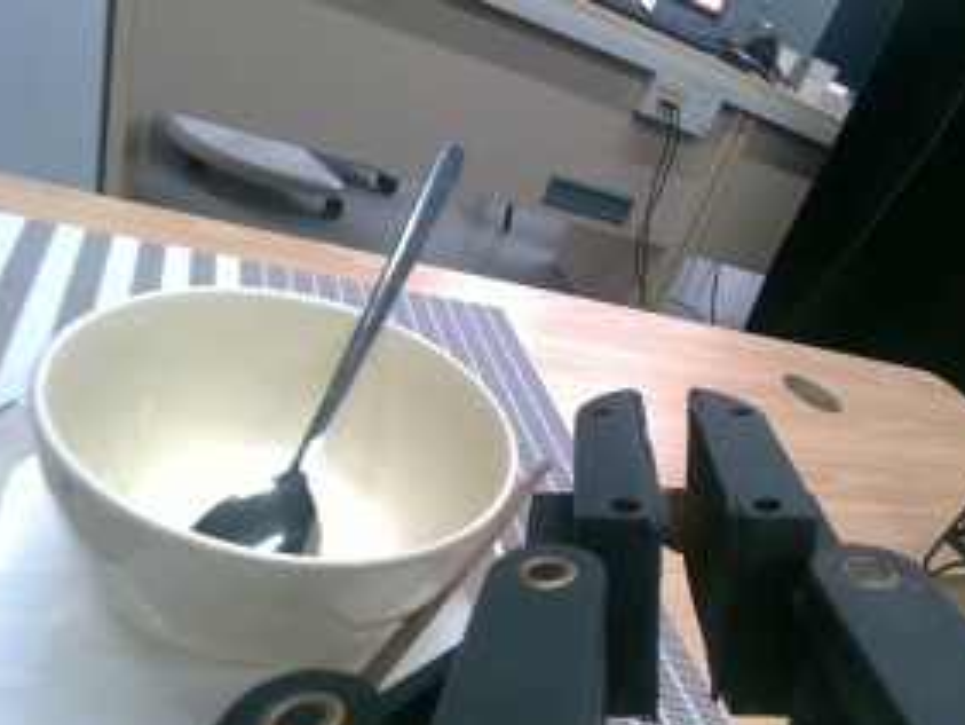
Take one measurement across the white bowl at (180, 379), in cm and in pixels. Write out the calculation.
Physical size ≈ 10.8 cm
Edges: (46, 475), (513, 475)
Size in the image = 513 − 46 = 467 px
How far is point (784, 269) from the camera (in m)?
1.667
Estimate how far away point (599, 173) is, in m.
1.615
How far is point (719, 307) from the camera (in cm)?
208.4
